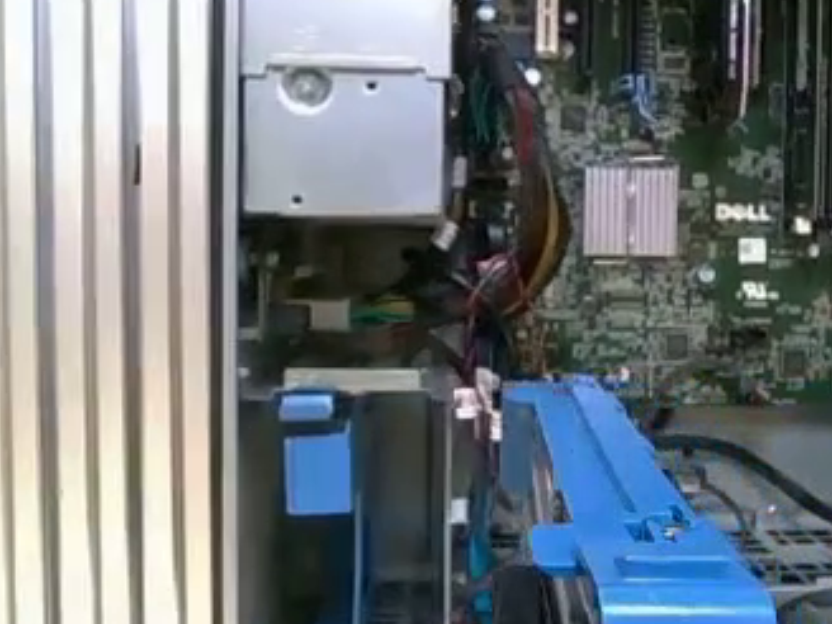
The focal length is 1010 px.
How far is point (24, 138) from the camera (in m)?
0.478
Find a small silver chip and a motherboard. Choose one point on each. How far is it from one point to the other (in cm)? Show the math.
Small silver chip: pixel (630, 199), depth ≈ 47.2 cm
Motherboard: pixel (818, 57), depth ≈ 47.9 cm
Difference in the image plane ≈ 11.4 cm
Depth difference = 47.9 - 47.2 = 0.7 cm
Total distance = √(difference in the image plane² + depth difference²) = √(11.4² + 0.7²) = 11.4 cm
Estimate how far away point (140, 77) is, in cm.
48.2
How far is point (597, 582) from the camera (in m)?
0.117
